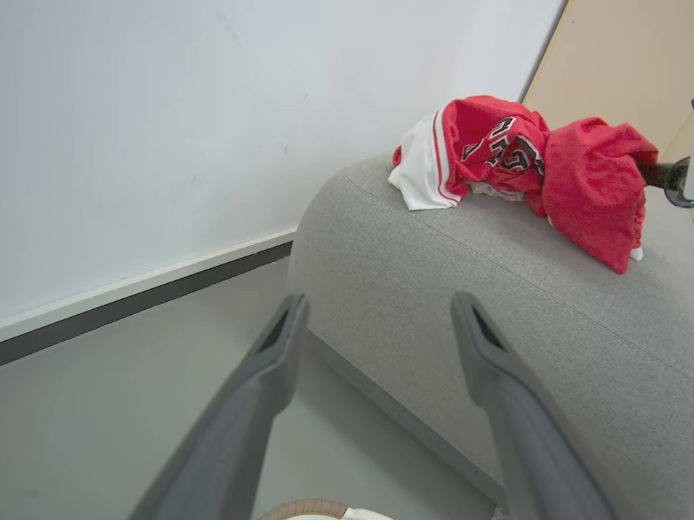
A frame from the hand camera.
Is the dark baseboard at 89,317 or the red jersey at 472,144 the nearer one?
red jersey
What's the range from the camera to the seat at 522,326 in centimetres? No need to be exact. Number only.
33
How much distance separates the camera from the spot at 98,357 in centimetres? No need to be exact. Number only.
52
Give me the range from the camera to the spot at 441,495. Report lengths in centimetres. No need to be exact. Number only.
45
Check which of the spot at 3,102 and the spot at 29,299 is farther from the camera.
spot at 29,299
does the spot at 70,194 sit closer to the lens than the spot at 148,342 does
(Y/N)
Y
